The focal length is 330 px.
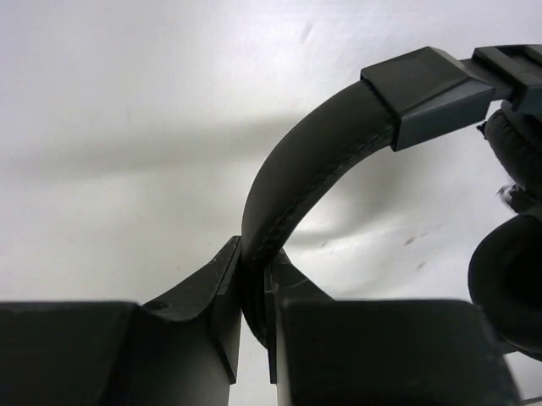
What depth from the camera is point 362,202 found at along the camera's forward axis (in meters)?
0.262

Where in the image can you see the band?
[255, 283]

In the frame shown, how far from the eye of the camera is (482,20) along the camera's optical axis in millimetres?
234

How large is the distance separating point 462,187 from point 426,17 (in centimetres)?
13.3

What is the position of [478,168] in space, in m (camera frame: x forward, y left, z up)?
(0.268, -0.167, 0.032)

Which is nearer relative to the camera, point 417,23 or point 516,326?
point 516,326

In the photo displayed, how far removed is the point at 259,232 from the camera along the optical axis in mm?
101

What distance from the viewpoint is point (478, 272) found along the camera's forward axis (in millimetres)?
174

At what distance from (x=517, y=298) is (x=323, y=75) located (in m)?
0.174

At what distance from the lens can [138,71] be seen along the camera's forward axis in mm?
213

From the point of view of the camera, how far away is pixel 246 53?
0.718ft

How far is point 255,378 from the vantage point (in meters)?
0.298

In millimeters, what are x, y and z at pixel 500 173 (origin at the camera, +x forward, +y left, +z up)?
(272, -189, 28)

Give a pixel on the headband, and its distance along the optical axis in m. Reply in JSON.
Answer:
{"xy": [313, 161], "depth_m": 0.090}

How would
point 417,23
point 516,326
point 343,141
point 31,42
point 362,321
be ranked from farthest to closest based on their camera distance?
point 417,23 → point 31,42 → point 516,326 → point 343,141 → point 362,321

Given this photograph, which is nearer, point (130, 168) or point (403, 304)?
point (403, 304)

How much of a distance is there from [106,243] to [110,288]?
3.8 cm

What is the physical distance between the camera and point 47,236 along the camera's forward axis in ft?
0.772

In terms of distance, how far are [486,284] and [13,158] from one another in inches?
11.62
